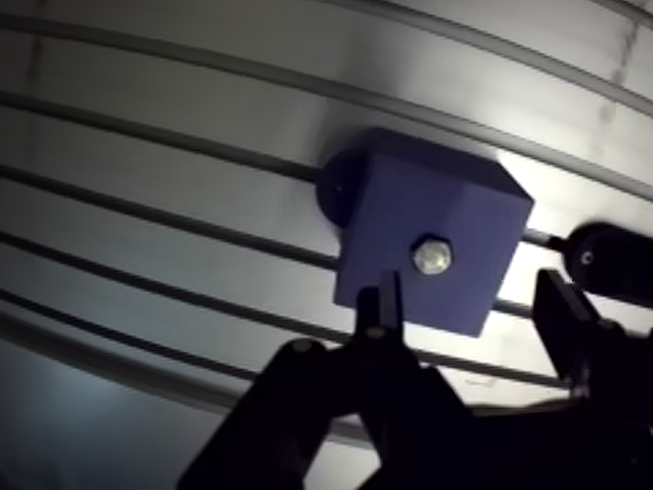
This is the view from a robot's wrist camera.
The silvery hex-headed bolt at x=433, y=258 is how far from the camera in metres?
0.235 meters.
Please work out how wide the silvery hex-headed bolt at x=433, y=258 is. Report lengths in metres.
0.018 meters.
